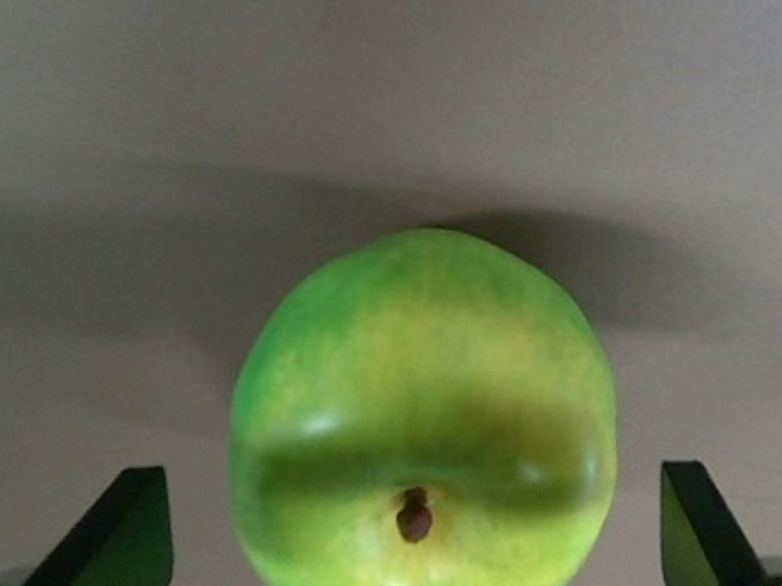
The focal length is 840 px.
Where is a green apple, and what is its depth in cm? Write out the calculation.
Location: (425, 457)
Edge pixels: (233, 436), (615, 436)
Size in pixels = 615 - 233 = 382 px
True size ≈ 7.3 cm
Depth = focal length · true size / size in pixels = 840 · 7.3 / 382 = 16.1 cm
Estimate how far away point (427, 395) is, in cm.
14.8
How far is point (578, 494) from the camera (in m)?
0.155
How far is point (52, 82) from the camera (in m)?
0.194
